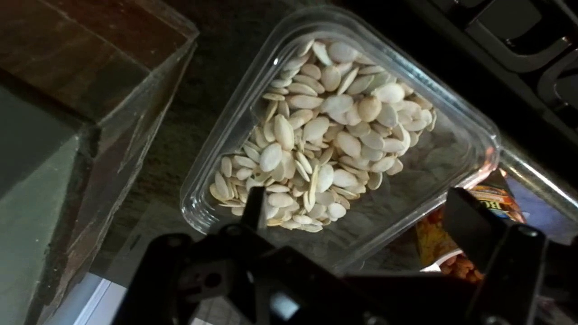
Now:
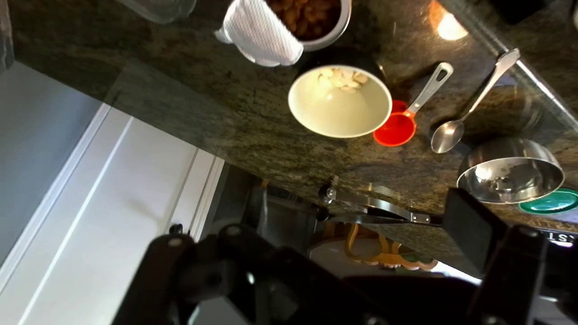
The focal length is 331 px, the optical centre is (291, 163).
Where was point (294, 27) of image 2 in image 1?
hidden
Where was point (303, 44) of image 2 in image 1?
hidden
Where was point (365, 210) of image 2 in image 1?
out of view
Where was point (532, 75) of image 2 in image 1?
out of view
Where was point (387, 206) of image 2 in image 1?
out of view
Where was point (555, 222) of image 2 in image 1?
out of view
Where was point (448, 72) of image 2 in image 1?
out of view
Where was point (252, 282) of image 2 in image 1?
on the gripper
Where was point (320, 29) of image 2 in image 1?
hidden
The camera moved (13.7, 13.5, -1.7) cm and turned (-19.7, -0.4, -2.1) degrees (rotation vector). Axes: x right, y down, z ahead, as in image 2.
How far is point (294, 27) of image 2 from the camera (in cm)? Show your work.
Match in image 1: hidden, so can't triangulate
Depth by eye ≈ 30.6 cm
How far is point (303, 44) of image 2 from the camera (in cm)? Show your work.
Match in image 1: hidden, so can't triangulate
Depth by eye ≈ 31.1 cm
